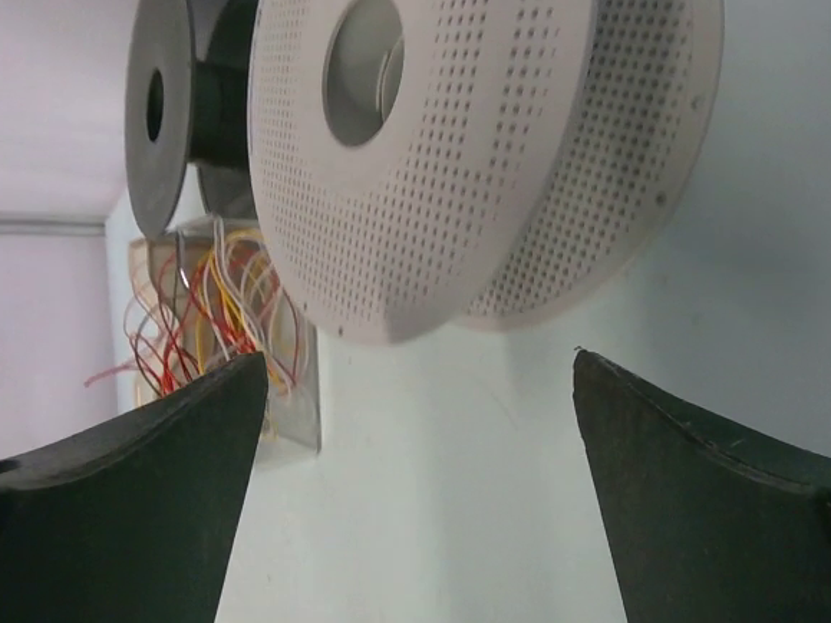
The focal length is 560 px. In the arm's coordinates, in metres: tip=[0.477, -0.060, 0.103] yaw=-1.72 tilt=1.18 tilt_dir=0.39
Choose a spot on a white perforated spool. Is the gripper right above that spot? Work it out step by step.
White perforated spool: pixel (389, 230)
Spot straight below the gripper: (603, 348)
Gap right in the image ≈ -0.035 m
Gap up in the image ≈ 0.041 m
Image right, in the arm's axes = (cos(yaw), sin(yaw)) = (cos(-1.72), sin(-1.72)) = (-0.149, -0.989)
Image up, in the arm's axes = (-sin(yaw), cos(yaw)) = (0.989, -0.149)
Move = gap right × image right + gap up × image up = -0.035 × (-0.149, -0.989) + 0.041 × (0.989, -0.149) = (0.046, 0.029) m
New position = tip + move = (0.477, -0.060) + (0.046, 0.029) = (0.523, -0.031) m
Distance to move = √(0.046² + 0.029²) = 0.054 m
Lined up (within 0.02 m)? 0.054 ≥ 0.02, so no
